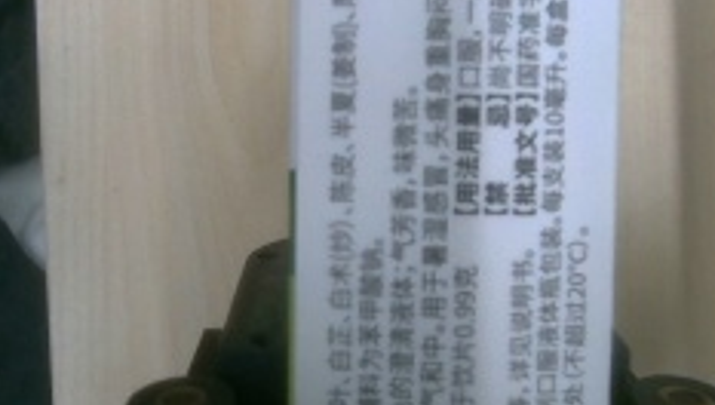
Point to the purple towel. no purple towel visible
Of the carton at (x=458, y=231) and the surface at (x=130, y=246), which lies nearer to the camera? the carton at (x=458, y=231)
